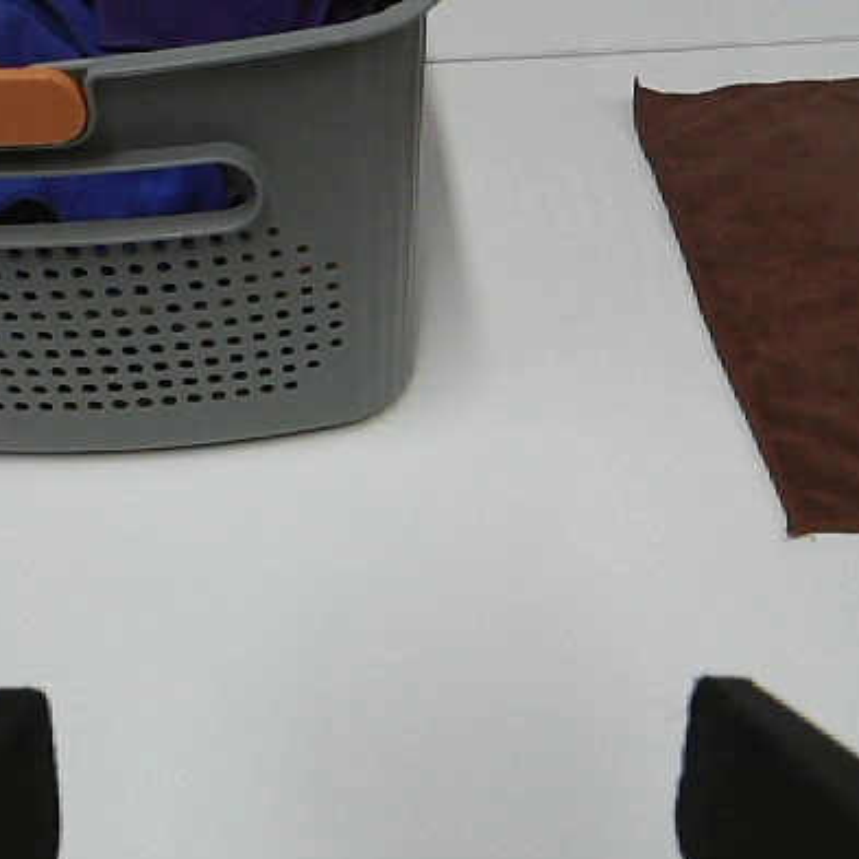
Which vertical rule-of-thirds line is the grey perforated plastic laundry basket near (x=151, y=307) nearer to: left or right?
Left
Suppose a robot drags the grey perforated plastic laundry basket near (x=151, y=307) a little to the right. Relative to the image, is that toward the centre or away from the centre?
Toward the centre
